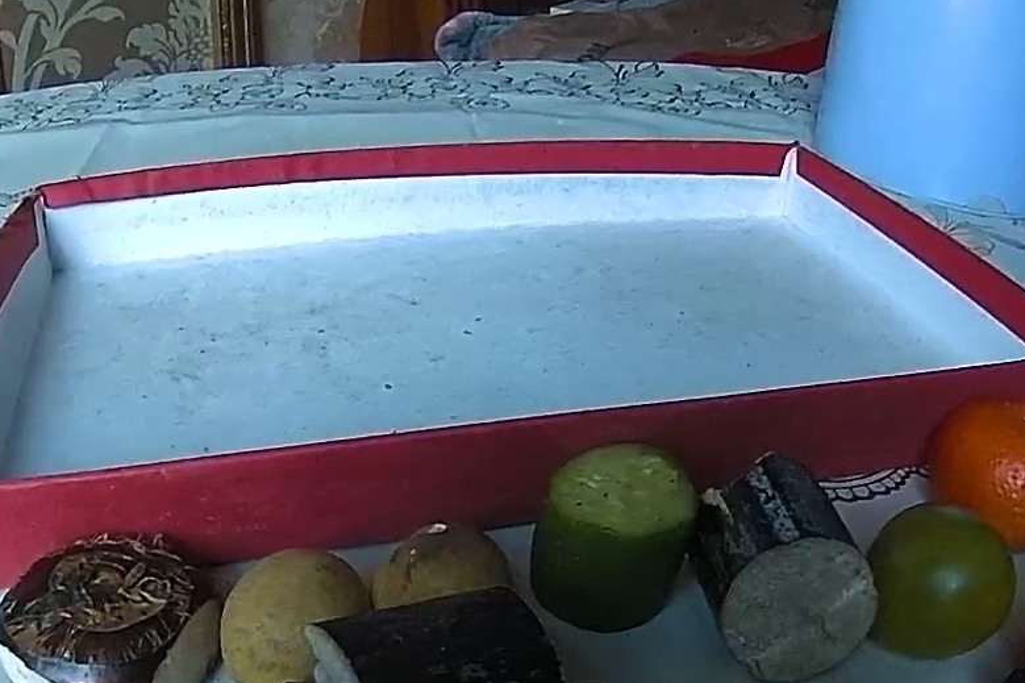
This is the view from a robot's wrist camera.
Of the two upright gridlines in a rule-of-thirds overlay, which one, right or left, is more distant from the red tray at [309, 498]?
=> right
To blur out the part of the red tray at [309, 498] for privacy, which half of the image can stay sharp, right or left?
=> right
